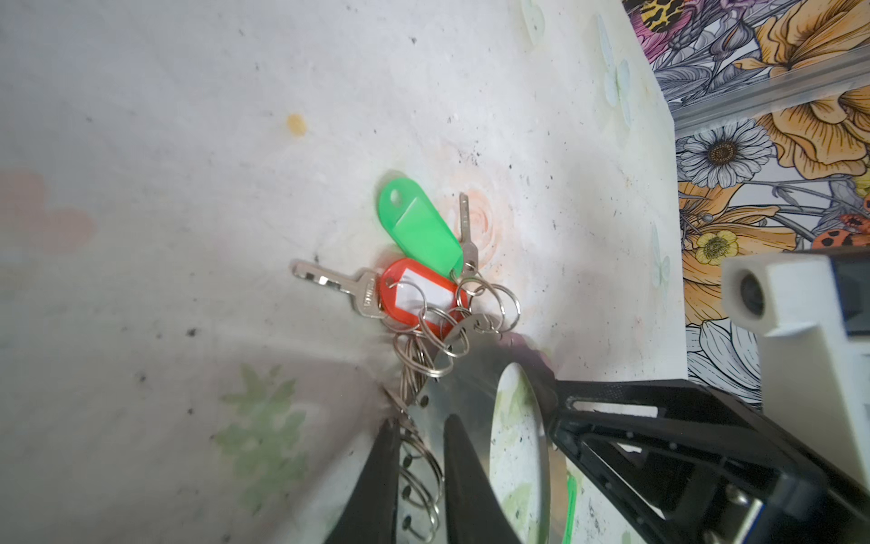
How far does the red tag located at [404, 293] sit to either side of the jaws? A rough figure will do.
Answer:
6 millimetres to the left.
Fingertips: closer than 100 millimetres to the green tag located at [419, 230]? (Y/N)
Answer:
Y.
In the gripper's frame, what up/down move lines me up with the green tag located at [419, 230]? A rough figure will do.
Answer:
44 millimetres up.
